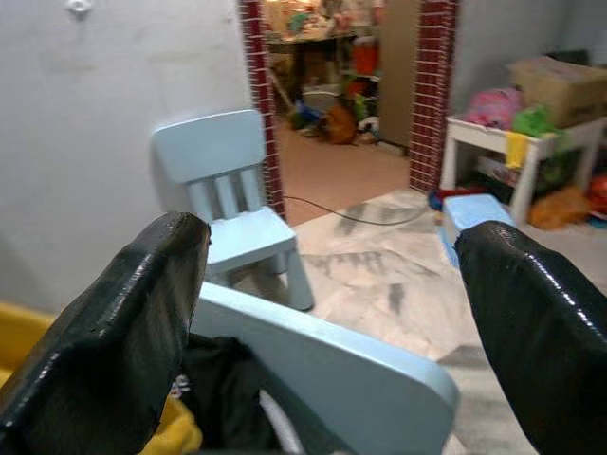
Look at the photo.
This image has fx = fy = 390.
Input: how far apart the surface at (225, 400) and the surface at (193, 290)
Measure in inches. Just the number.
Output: 12.8
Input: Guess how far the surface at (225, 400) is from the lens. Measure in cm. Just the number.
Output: 37.2
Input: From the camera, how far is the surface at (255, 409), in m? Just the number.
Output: 0.359
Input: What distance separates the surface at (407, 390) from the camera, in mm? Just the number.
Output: 324
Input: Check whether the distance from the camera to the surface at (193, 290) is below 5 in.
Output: Yes.
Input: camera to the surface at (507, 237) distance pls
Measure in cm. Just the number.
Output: 8.5
